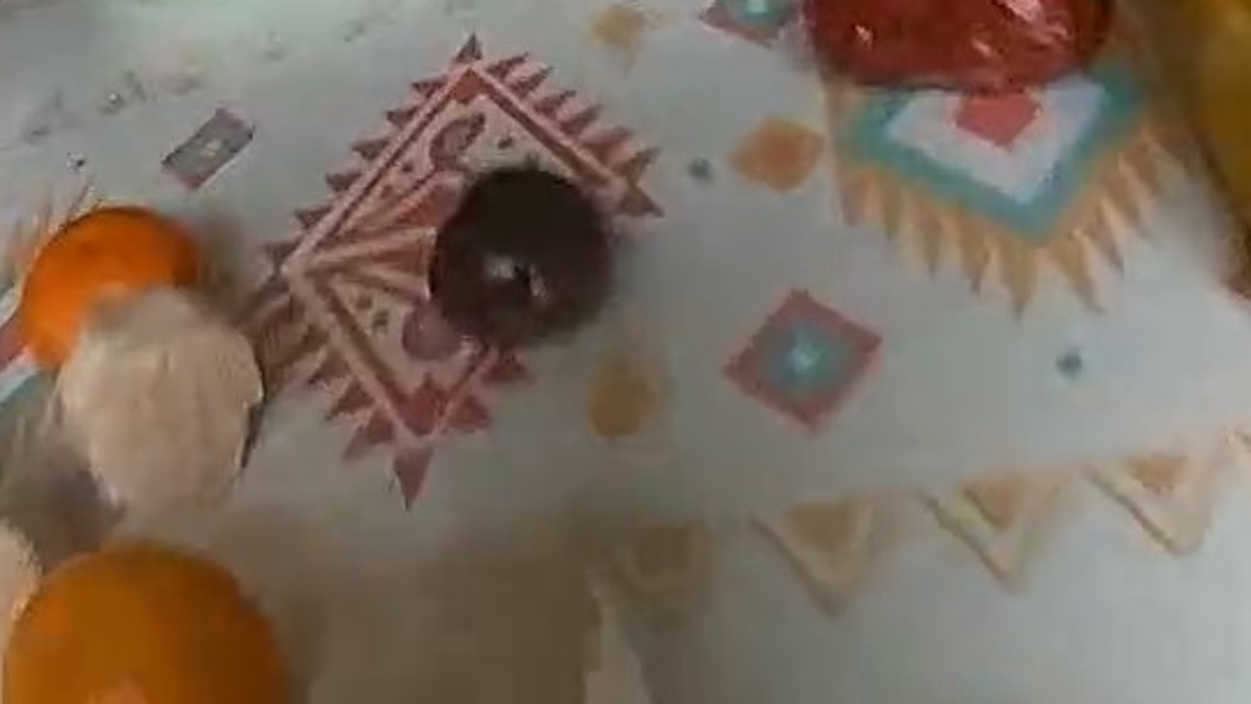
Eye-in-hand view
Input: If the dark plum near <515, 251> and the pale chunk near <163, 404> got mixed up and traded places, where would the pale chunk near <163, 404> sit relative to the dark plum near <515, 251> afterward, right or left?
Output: right
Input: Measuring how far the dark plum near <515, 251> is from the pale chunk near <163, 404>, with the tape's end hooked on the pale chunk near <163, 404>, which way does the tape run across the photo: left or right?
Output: right
